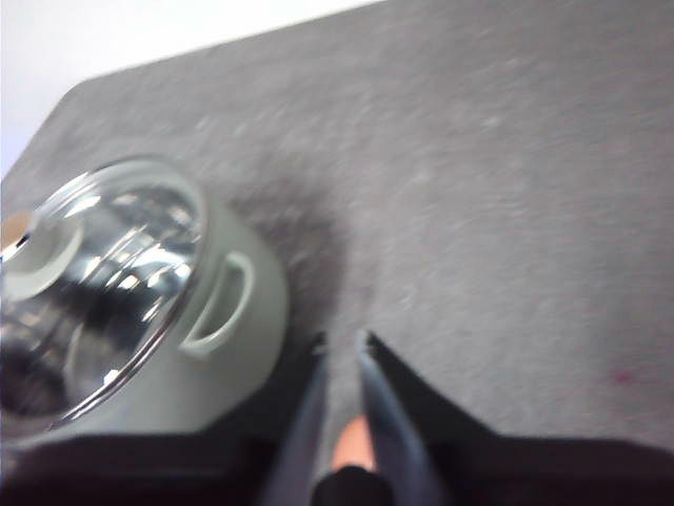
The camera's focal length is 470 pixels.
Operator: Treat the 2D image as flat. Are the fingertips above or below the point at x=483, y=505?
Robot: Above.
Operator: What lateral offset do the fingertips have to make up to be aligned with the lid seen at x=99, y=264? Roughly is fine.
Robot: Left: 22 centimetres.
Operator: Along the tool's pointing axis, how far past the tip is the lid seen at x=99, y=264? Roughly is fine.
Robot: 29 centimetres.
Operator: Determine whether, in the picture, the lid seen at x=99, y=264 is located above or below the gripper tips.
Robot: Above.
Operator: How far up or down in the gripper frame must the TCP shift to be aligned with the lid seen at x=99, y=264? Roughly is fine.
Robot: Down: 10 centimetres.
